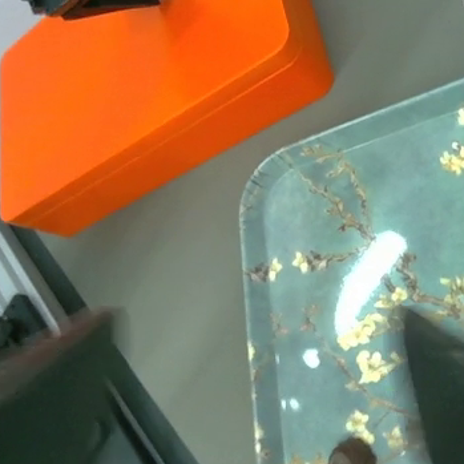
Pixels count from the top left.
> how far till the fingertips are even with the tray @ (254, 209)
191 millimeters
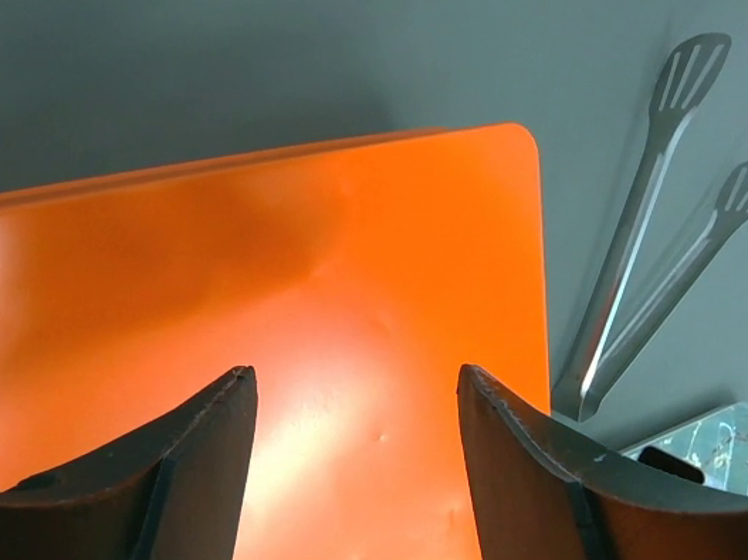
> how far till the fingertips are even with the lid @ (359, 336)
33 millimeters
